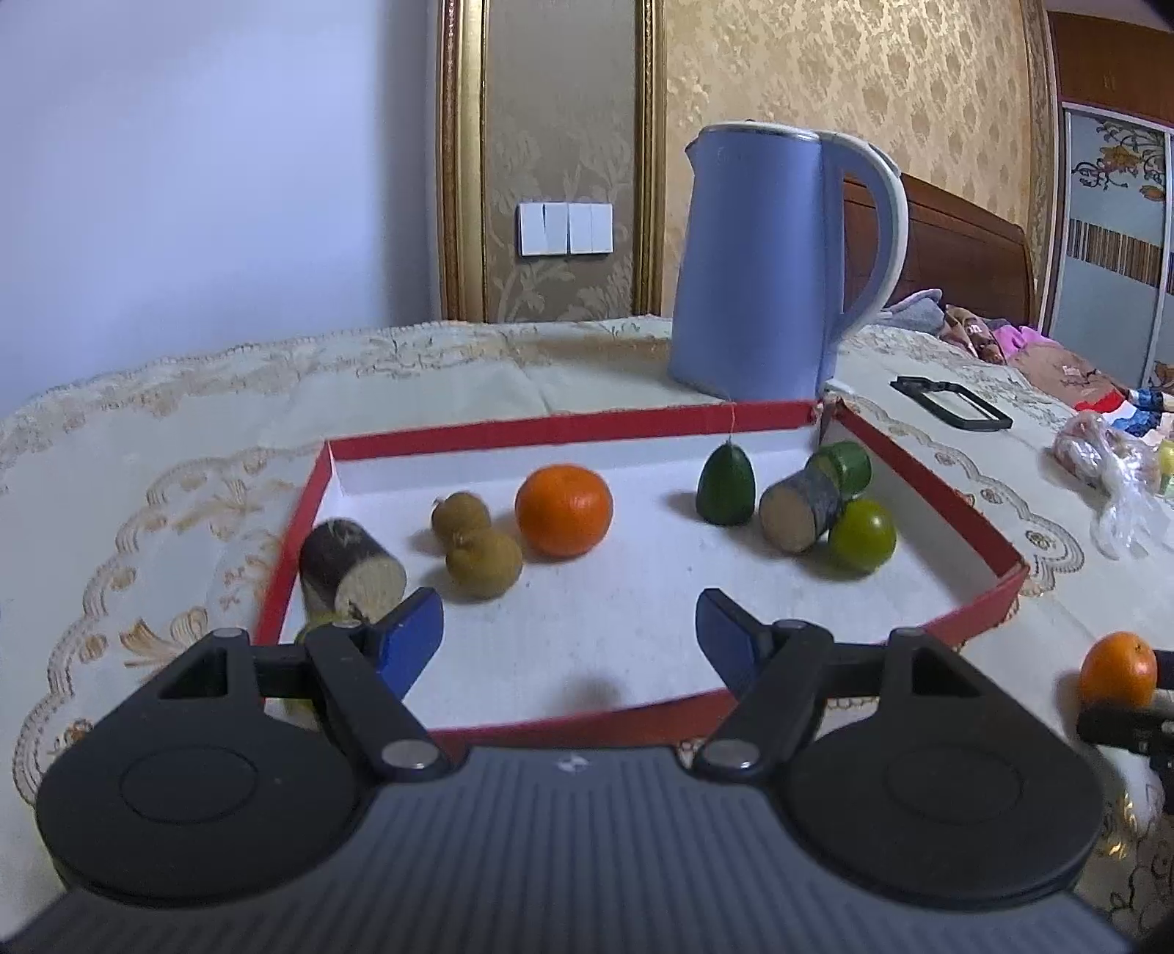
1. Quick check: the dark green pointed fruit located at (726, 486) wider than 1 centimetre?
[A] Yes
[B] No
[A] Yes
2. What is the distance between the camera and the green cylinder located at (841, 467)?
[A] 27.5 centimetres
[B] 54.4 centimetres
[A] 27.5 centimetres
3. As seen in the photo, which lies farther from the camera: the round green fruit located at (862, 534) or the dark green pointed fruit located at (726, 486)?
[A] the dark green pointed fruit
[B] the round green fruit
[A] the dark green pointed fruit
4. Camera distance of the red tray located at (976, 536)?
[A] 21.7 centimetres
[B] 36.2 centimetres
[A] 21.7 centimetres
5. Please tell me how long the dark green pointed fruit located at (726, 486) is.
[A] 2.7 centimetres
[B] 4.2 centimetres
[B] 4.2 centimetres
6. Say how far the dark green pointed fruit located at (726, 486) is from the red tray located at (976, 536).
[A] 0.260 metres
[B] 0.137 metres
[B] 0.137 metres
